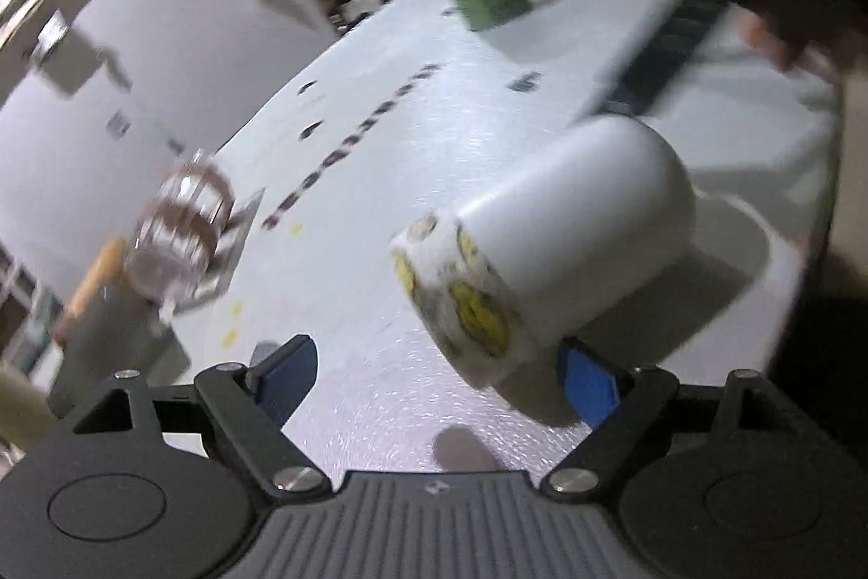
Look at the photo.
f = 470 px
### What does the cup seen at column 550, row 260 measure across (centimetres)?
5.2 cm.

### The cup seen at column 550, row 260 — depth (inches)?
5.1 in.

